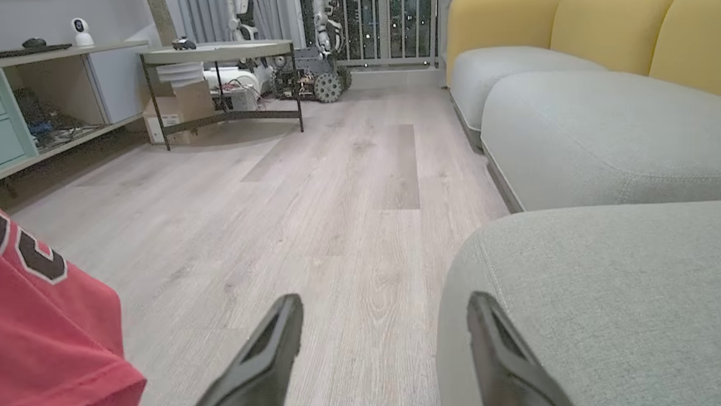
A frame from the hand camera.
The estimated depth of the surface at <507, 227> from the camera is 20.0in.
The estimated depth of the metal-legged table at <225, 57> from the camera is 80.7in.
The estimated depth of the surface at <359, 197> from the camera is 60.6in.
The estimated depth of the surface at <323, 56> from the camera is 132.1in.
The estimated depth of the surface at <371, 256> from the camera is 45.2in.
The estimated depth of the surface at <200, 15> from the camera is 138.0in.
